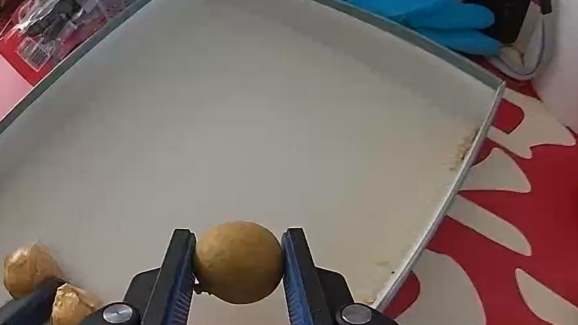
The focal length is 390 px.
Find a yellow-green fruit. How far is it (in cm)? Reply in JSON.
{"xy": [238, 261], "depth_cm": 10.5}
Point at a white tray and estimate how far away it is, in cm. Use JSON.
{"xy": [360, 50], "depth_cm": 19.8}
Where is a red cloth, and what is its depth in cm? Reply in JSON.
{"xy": [549, 276], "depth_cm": 12.4}
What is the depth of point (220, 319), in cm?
14.8
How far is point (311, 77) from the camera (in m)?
0.207
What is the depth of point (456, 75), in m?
0.161
